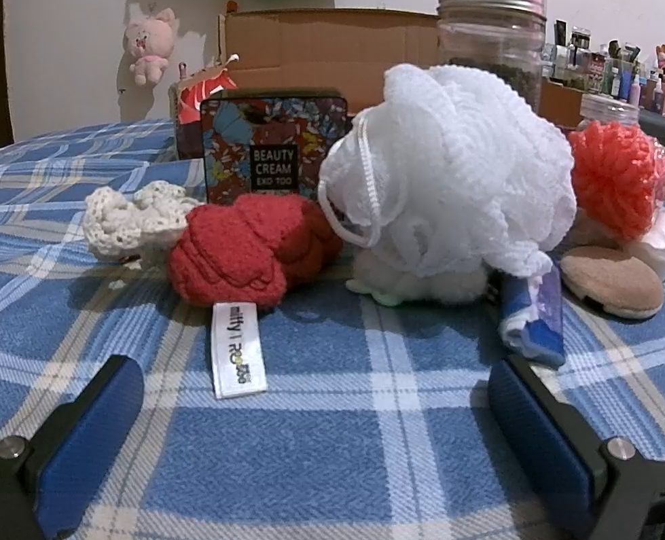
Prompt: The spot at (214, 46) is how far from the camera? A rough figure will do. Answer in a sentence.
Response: The depth of the spot at (214, 46) is 118 centimetres.

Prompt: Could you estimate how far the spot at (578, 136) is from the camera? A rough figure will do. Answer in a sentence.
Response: From where the picture was taken, the spot at (578, 136) is about 17 centimetres away.

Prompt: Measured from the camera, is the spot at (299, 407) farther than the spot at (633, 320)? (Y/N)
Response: N.

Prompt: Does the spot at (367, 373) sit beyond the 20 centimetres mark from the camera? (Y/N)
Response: N.

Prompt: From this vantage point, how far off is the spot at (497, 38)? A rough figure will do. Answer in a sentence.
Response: In this image, the depth of the spot at (497, 38) is roughly 16 centimetres.

